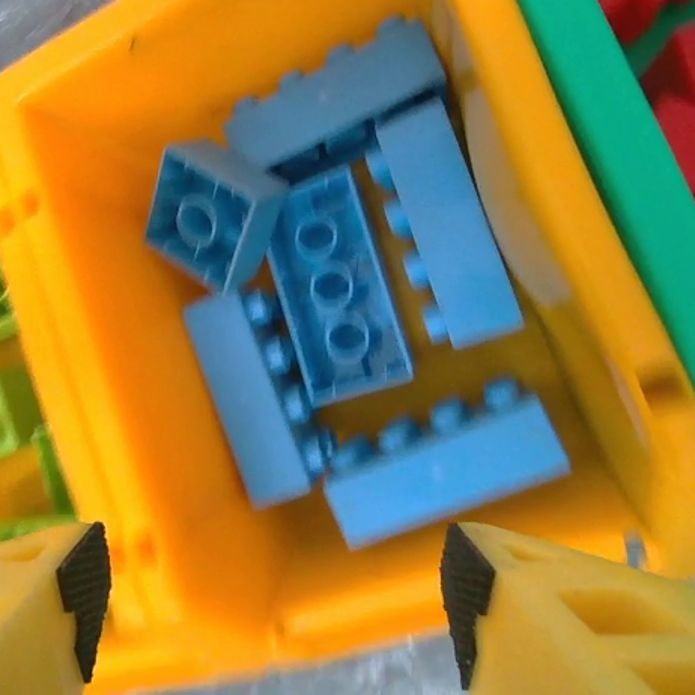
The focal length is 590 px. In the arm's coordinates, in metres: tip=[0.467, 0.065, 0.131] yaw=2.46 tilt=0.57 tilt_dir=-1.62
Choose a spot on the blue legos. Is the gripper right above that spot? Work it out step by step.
Blue legos: at (342, 304)
Going straight down, the gripper lands at: (372, 451)
Gap right in the picture ≈ -0.010 m
Gap up in the picture ≈ 0.042 m
Picture right, in the arm's axes = (cos(yaw), sin(yaw)) = (cos(2.46), sin(2.46)) = (-0.777, 0.630)
Picture up, in the arm's axes = (-sin(yaw), cos(yaw)) = (-0.630, -0.777)
Move = gap right * picture right + gap up * picture up = -0.010 * (-0.777, 0.630) + 0.042 * (-0.630, -0.777) = (-0.019, -0.039) m
Target = tip + move = (0.467, 0.065) + (-0.019, -0.039) = (0.448, 0.026) m
Distance to move = sqrt((-0.019)^2 + (-0.039)^2) = 0.043 m
Lined up (within 0.02 m)? 0.043 >= 0.02, so no
